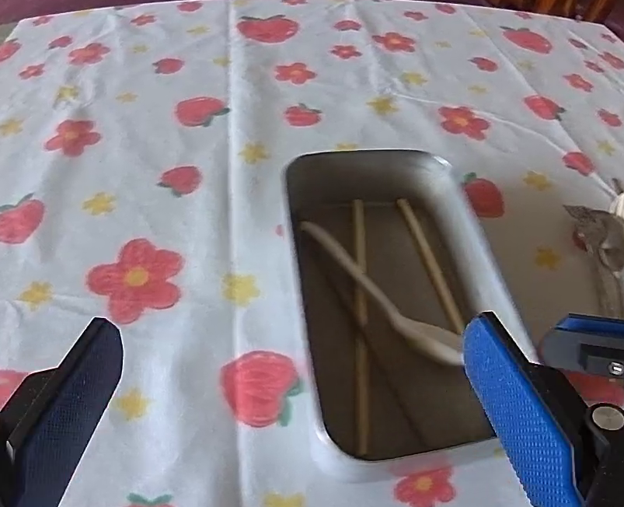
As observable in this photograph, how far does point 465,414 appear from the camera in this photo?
274 mm

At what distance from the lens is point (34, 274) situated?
310 millimetres

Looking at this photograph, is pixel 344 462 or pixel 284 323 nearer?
pixel 344 462

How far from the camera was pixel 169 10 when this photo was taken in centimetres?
58.5

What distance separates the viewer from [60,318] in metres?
0.292

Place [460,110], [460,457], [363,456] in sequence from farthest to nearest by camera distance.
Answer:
[460,110]
[363,456]
[460,457]

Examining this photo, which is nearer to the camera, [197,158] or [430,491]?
[430,491]

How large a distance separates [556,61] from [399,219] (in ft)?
1.390

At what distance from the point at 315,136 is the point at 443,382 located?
0.812ft

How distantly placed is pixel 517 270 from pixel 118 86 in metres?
0.429

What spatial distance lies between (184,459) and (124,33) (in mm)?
527

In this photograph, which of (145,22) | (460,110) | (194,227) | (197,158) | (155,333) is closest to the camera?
(155,333)

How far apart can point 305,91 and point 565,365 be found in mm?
376

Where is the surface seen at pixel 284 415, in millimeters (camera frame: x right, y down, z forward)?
(-15, 95, 269)

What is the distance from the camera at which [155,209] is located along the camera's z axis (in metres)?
0.359

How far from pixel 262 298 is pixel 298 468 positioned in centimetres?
11.6

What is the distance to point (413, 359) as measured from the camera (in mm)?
295

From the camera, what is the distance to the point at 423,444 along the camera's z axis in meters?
0.260

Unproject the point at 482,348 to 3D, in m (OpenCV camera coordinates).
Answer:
(0.041, 0.024, 0.110)

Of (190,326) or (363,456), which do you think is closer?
(363,456)

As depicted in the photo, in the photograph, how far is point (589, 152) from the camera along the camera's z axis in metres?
0.446

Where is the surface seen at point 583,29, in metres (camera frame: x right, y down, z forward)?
(0.483, -0.374, 0.671)

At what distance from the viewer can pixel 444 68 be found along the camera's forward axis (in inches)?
20.64
